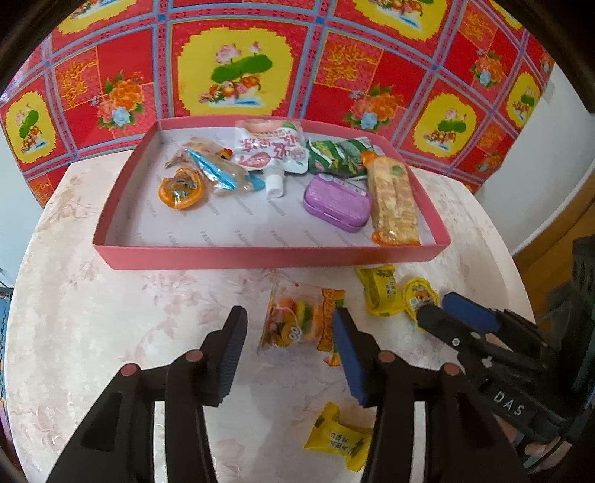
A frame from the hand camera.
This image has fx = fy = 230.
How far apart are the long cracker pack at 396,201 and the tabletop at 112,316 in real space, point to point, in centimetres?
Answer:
roughly 24.5 cm
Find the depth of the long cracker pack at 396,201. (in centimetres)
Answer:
roughly 18.5 cm
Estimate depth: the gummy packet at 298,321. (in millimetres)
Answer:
roughly 121 mm
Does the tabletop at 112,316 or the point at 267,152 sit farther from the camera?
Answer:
the point at 267,152
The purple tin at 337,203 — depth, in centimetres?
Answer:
roughly 17.9 cm
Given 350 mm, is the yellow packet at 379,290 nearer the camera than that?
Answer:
yes
